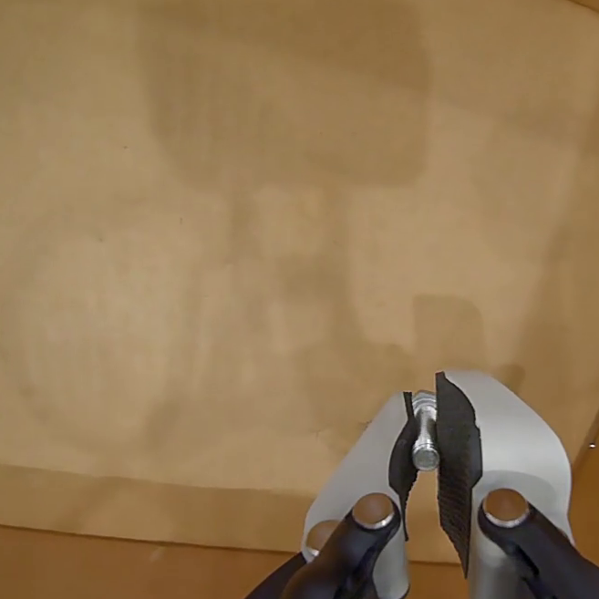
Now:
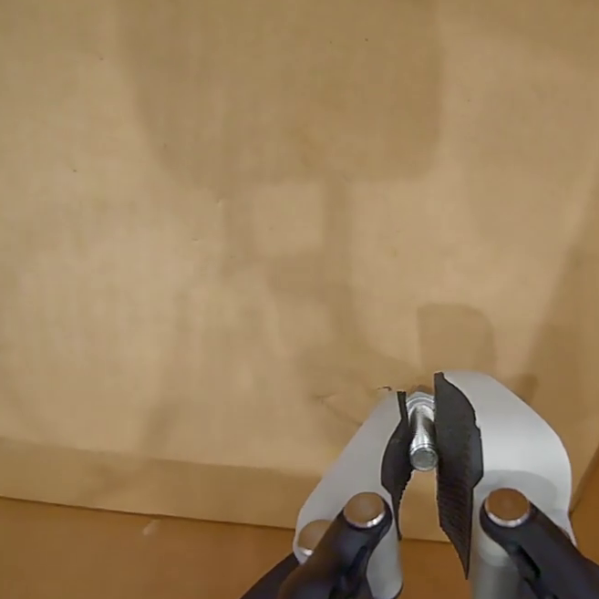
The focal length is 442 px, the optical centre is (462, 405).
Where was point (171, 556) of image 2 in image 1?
[177, 577]
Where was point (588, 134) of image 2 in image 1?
[547, 193]
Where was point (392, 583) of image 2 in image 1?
on the gripper
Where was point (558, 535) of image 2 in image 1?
on the gripper
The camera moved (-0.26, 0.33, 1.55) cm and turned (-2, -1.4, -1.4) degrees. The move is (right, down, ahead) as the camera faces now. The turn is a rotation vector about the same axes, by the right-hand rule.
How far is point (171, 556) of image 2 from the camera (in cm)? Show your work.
In image 1: (177, 577)
Lens distortion: small
With the camera's turn undone = (177, 577) rotated by (2, 1.4, 1.4) degrees = (192, 550)
Disparity in x = 192 − 171 = 21 px
Pixels from centre = 192 − 462 = -270 px
Depth = (focal length × move right − pixels from centre × move ahead) / disparity = (442 × (-0.26) − (-270) × 1.55) / 21 = (-114.92 − (-418.5)) / 21 = 303.58 / 21 = 14.5 cm
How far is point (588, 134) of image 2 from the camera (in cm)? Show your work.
In image 1: (547, 193)
Lens distortion: too large to triangulate
Estimated depth ≈ 11.0 cm
